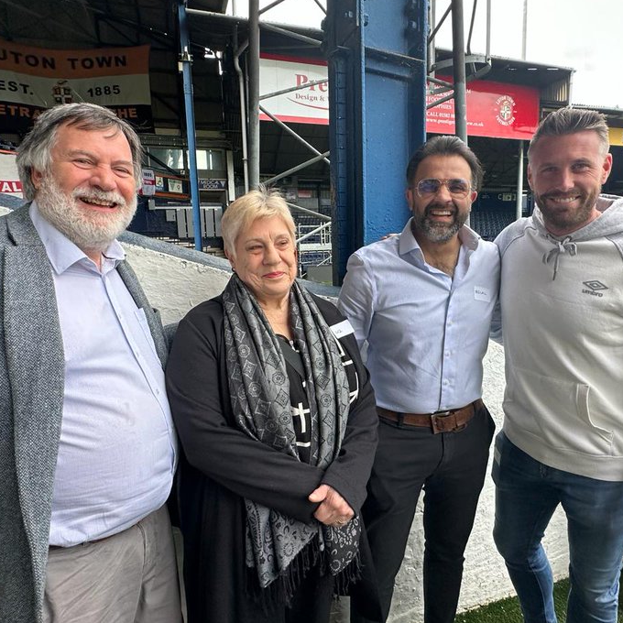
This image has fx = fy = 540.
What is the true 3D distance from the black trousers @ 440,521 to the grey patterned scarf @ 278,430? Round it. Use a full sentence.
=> The vector from the black trousers @ 440,521 to the grey patterned scarf @ 278,430 has a length of 2 ft.
